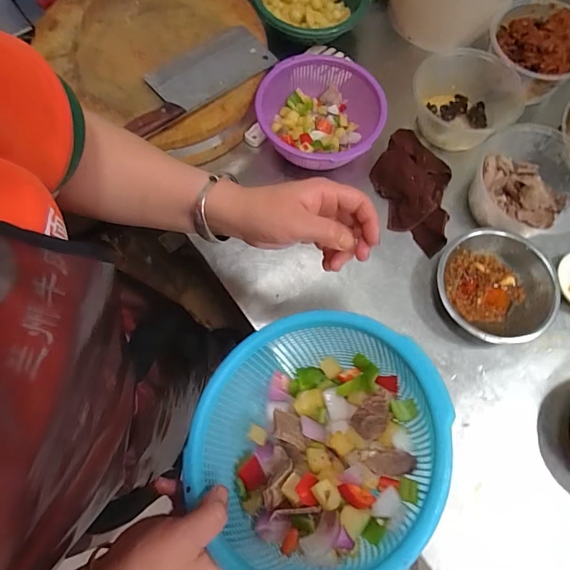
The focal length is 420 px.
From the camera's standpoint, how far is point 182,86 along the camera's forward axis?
64.2cm

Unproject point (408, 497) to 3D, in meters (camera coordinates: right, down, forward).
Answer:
(0.090, 0.155, 0.300)

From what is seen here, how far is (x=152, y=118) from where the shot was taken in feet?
2.048

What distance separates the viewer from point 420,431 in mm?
318

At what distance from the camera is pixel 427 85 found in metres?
0.728

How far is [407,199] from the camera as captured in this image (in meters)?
0.653

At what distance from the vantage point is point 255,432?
365 mm

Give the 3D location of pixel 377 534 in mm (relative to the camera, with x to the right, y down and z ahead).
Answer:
(65, 176, 290)

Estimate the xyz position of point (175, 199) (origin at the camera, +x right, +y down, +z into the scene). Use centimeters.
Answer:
(-9.8, -7.6, 37.5)

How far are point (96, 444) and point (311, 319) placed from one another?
7.57 inches

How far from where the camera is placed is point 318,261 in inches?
24.77

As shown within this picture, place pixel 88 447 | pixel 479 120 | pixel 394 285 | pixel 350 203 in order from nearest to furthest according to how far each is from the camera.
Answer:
1. pixel 88 447
2. pixel 350 203
3. pixel 394 285
4. pixel 479 120

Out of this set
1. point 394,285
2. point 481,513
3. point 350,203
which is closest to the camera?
point 350,203

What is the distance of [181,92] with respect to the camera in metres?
0.635

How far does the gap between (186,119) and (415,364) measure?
0.519m

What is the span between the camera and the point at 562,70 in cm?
68.0

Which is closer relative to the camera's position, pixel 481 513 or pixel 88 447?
pixel 88 447

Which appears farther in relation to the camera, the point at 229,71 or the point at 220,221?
the point at 229,71

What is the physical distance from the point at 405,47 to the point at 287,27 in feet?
0.736

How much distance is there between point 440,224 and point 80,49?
2.065 feet

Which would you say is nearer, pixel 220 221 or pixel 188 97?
pixel 220 221

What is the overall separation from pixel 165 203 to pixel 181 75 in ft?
1.247

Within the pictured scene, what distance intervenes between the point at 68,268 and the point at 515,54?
76.3cm
